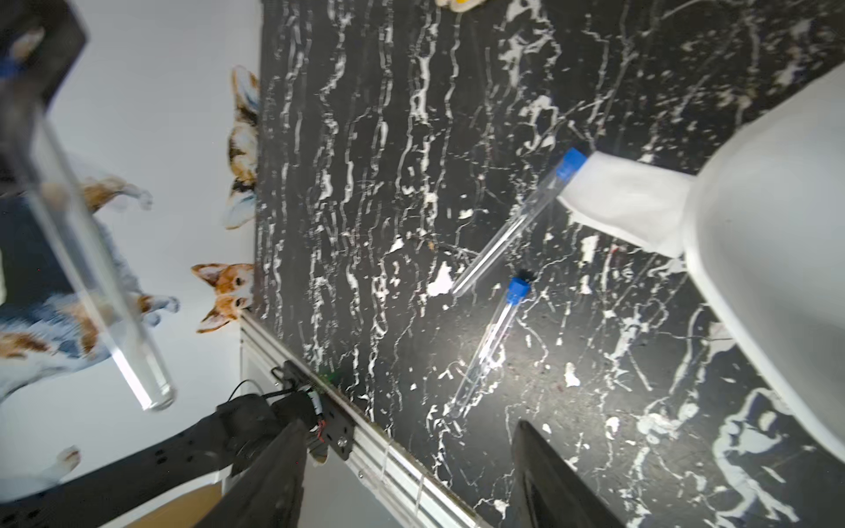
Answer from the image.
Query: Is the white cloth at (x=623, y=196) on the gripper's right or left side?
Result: Right
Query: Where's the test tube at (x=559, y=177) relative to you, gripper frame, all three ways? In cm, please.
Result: Right: 11.6 cm / up: 4.3 cm / forward: 17.8 cm
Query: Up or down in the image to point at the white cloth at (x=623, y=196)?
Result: Up
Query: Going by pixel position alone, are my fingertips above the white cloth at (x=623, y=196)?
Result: No
